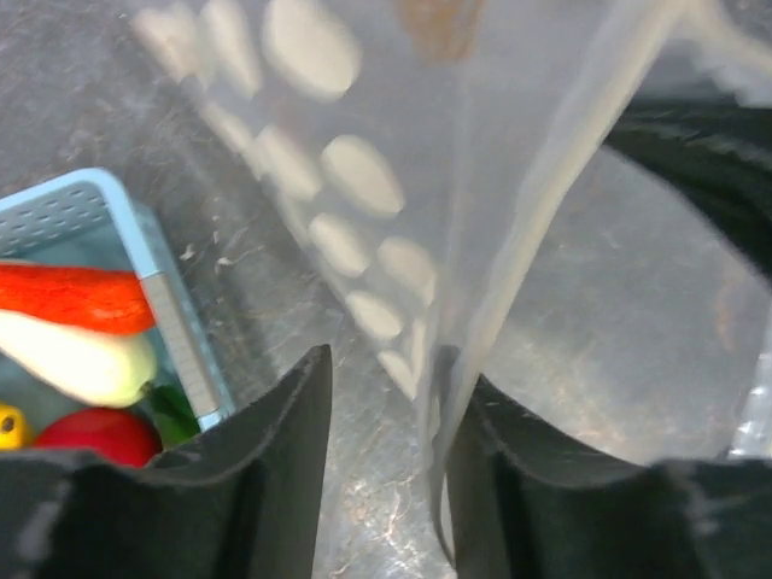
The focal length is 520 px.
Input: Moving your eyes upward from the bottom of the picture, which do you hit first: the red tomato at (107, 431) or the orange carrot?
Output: The red tomato
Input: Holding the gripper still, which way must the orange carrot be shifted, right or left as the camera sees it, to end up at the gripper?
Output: Right
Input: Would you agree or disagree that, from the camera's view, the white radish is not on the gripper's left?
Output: Disagree
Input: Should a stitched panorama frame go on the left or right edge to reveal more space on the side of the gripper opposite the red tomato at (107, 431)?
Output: Right
